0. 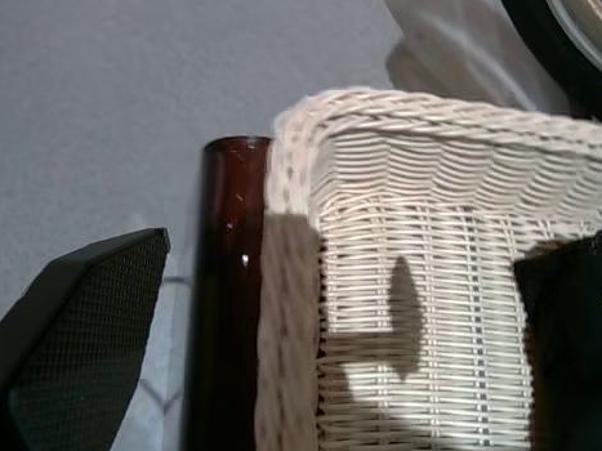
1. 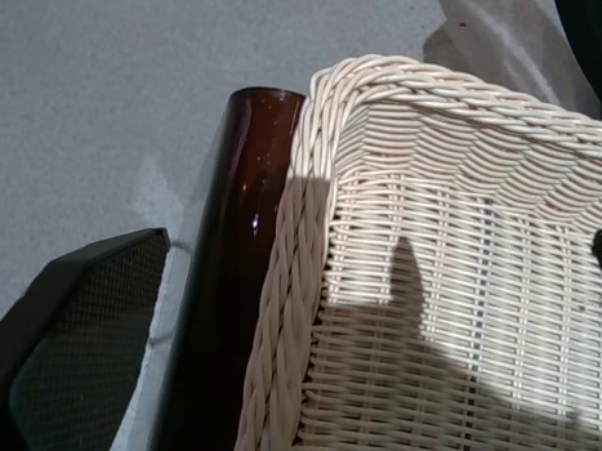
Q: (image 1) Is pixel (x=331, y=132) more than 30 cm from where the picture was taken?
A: no
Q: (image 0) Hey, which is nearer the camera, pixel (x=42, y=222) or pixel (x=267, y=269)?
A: pixel (x=267, y=269)
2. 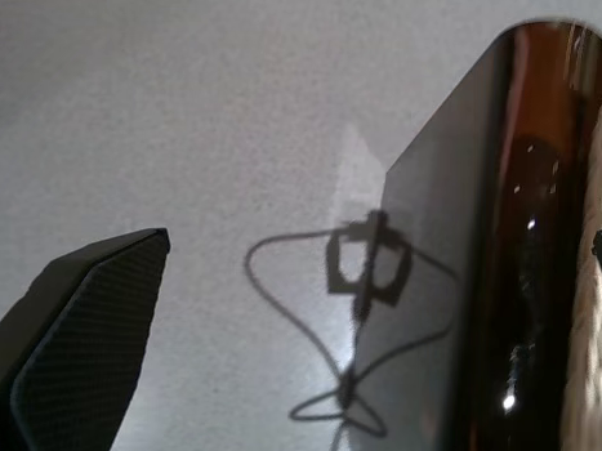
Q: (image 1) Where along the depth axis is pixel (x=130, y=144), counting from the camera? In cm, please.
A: 55.5 cm
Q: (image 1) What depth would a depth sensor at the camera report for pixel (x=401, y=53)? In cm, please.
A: 60.4 cm
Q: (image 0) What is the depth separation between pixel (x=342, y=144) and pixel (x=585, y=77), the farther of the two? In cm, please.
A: 11.7 cm
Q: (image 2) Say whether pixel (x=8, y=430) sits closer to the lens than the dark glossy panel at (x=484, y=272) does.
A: yes
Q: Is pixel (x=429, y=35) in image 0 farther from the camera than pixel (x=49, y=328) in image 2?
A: yes
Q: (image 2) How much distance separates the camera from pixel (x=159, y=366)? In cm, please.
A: 59.5 cm
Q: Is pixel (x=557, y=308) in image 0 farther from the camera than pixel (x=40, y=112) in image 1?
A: no
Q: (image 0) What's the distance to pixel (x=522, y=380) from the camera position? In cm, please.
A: 24.0 cm
